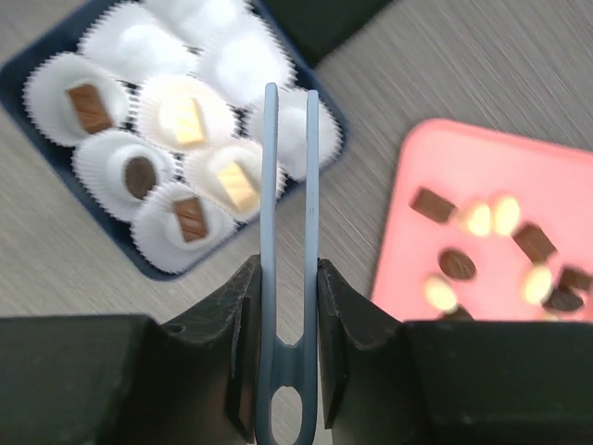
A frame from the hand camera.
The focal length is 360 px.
(1) Sideways, where's the pink tray at (x=466, y=162) compared to the fingertips in inches? Format: JSON Positive means right.
Solution: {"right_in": 6.0}
(2) Which one is less far from the gripper tips: the brown bar at (x=188, y=209) or the blue box at (x=62, y=37)? Format: JSON
Solution: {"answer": "brown bar"}
(3) left/right distance from the fingertips to the chocolate at (x=94, y=118)
Answer in inches. Format: JSON Positive means right.
Solution: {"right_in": -6.1}
